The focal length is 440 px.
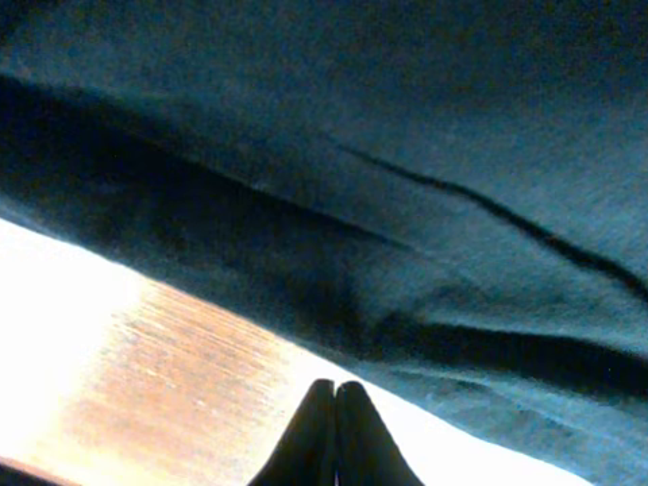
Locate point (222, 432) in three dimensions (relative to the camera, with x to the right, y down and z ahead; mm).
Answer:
(-38, 71, 165)

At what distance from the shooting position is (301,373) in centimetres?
12.9

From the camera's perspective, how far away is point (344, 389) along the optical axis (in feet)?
0.280

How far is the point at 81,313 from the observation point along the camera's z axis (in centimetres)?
13.7

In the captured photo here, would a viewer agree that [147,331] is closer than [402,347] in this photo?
No

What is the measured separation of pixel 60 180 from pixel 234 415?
0.321 ft

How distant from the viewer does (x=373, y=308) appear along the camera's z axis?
0.101 meters

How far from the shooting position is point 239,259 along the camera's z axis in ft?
0.322

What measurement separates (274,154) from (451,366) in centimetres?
6.2

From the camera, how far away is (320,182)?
3.49 inches

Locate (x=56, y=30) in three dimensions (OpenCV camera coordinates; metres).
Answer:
(-0.047, -0.037, 0.077)

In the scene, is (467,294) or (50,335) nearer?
(467,294)

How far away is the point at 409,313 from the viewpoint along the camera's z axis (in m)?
0.101

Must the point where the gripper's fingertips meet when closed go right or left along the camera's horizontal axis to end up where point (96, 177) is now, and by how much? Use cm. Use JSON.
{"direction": "left", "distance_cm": 5.2}

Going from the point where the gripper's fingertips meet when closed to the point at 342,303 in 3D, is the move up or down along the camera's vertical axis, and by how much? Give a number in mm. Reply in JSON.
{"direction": "up", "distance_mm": 21}

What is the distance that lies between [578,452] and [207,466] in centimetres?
14.5

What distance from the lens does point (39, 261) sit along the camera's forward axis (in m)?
0.125

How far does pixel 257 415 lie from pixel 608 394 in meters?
0.105

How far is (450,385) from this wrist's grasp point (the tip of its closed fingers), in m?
0.033

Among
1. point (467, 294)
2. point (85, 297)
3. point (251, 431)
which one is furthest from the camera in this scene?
point (251, 431)

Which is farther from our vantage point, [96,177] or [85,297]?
[85,297]

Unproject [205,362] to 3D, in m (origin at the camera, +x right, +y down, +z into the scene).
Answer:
(-0.037, 0.037, 0.137)

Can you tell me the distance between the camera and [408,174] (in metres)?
0.084

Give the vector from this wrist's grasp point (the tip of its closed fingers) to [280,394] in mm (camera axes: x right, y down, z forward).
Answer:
(-16, 14, 44)

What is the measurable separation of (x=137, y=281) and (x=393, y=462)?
87mm

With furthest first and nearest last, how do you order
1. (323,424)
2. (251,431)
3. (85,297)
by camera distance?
(251,431)
(85,297)
(323,424)

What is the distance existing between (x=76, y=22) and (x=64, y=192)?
0.037m
